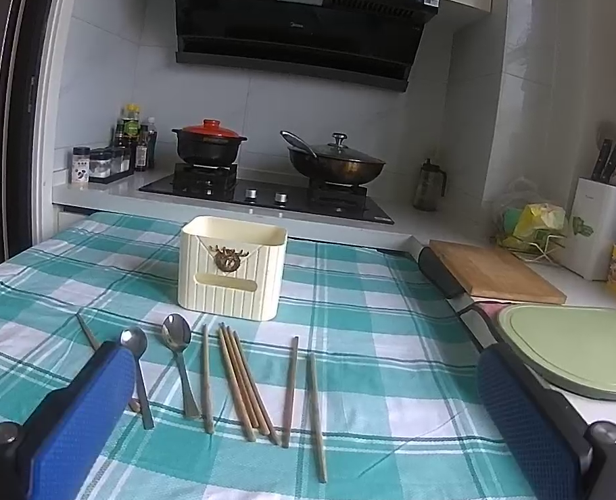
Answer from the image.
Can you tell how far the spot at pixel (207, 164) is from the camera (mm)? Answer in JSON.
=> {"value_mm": 1278}
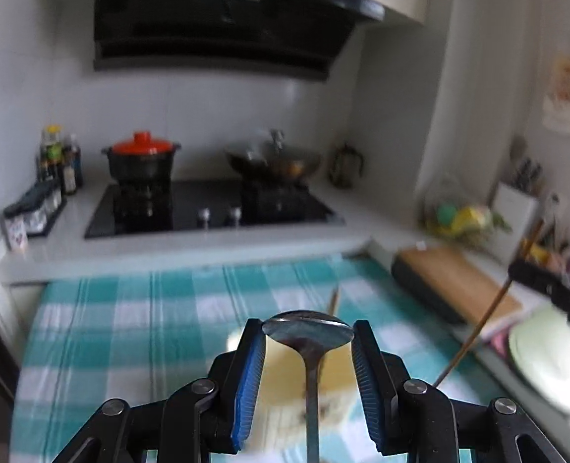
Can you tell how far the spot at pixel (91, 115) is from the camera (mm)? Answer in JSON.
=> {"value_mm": 909}
